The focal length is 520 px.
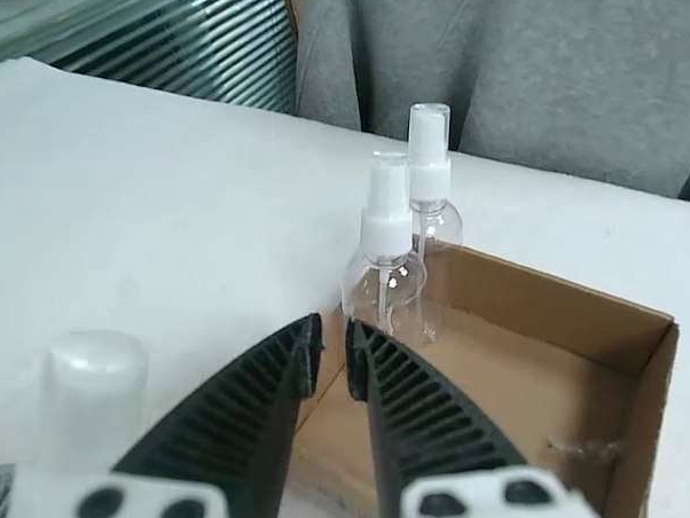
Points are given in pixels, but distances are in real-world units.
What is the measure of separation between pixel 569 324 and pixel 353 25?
1.103 feet

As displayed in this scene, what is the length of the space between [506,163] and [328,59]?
0.196 m

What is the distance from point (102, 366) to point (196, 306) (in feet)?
0.217

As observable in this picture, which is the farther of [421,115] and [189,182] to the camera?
[189,182]

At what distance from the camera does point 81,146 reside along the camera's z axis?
50.5 cm

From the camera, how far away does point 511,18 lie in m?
0.377

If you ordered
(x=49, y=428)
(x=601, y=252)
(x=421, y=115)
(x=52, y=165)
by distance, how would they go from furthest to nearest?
(x=52, y=165) → (x=601, y=252) → (x=49, y=428) → (x=421, y=115)

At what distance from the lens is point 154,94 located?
1.898ft

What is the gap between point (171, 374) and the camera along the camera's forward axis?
30.9cm

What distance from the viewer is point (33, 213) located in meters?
0.429

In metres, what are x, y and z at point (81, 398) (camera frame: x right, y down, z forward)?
(-0.148, 0.078, 0.295)

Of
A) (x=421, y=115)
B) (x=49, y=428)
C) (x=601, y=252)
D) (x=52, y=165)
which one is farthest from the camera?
(x=52, y=165)

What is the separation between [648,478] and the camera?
19.9 cm

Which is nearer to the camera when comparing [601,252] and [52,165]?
[601,252]

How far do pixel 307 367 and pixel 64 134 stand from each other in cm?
50.1

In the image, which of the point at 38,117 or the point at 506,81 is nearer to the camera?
the point at 506,81

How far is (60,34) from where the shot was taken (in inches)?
28.34

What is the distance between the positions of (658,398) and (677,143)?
0.225 meters

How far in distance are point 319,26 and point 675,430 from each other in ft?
1.384

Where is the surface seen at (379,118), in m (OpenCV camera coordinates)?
(0.036, -0.143, 0.527)

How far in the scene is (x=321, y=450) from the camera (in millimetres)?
268

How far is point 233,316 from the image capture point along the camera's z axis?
340 mm

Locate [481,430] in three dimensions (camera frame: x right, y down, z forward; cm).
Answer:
(2.4, 3.0, 9.2)
